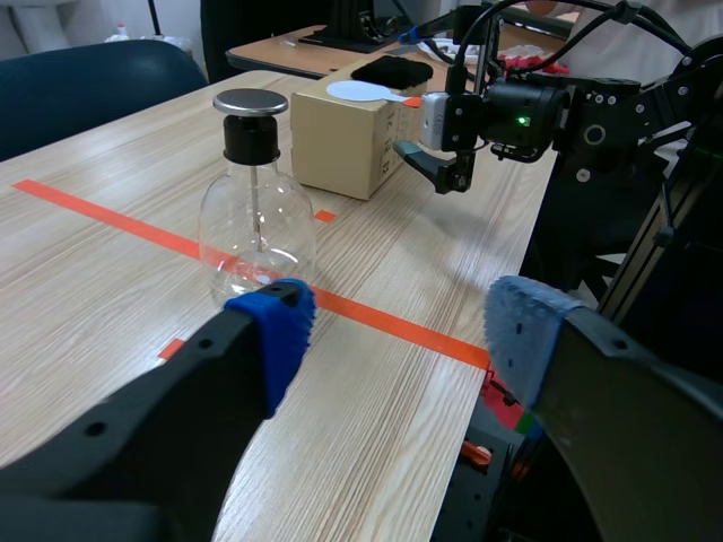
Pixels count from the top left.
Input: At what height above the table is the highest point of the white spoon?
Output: It reaches 10.4 cm.
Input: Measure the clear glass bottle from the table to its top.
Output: Its top is 15.4 cm up.
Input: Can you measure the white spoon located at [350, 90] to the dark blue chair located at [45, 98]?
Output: It comes to 43.6 cm.
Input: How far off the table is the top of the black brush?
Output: It reaches 11.4 cm.
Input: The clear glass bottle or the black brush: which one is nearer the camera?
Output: the clear glass bottle
